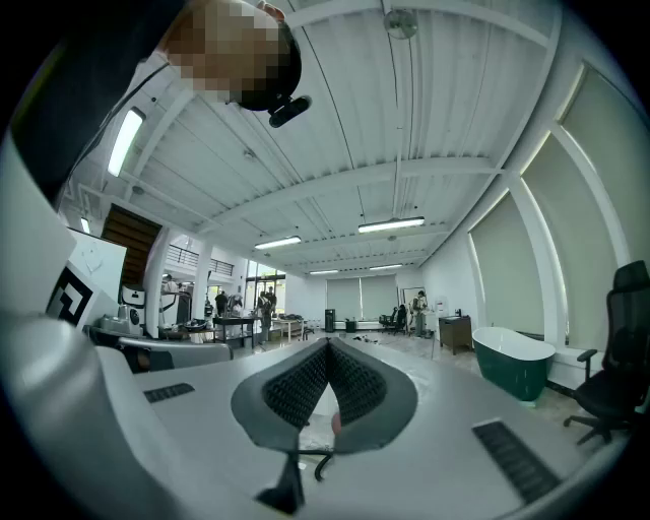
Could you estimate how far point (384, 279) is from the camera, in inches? roughly 242.1 inches
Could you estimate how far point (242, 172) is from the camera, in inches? roughly 71.0 inches
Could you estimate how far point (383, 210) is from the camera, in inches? roughly 109.3 inches
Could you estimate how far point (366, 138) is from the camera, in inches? roughly 56.2 inches
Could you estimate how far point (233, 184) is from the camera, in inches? roughly 78.6 inches
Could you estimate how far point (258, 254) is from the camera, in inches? roughly 186.1 inches
